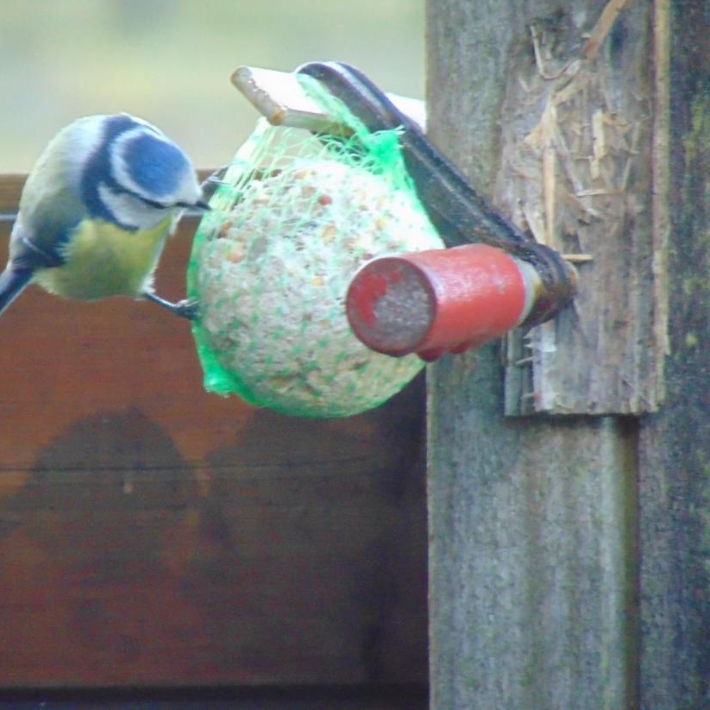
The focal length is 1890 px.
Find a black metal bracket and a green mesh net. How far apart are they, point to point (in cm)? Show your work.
Black metal bracket: pixel (450, 188), depth ≈ 50.4 cm
Green mesh net: pixel (302, 267), depth ≈ 50.9 cm
Difference in the image plane ≈ 4.4 cm
Depth difference = 50.9 - 50.4 = 0.5 cm
Distance = √(difference in the image plane² + depth difference²) = √(4.4² + 0.5²) = 4.4 cm
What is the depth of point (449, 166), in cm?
50.4
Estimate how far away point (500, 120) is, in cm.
50.1
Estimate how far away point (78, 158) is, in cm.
74.4
